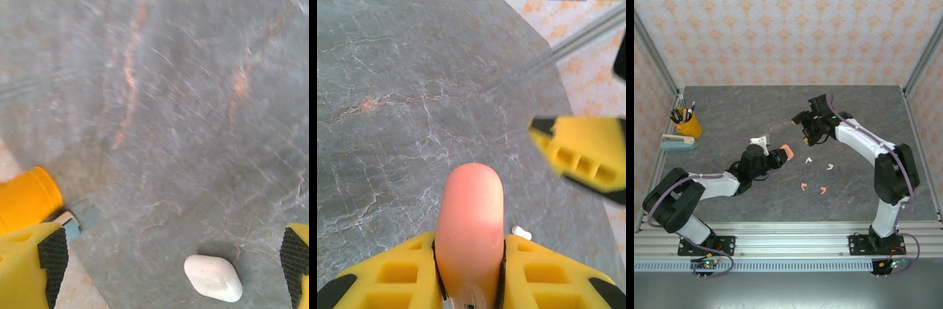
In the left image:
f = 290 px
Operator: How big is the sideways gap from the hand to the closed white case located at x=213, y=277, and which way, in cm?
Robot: 3.7 centimeters right
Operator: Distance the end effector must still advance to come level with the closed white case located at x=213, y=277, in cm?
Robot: 11.6 centimeters
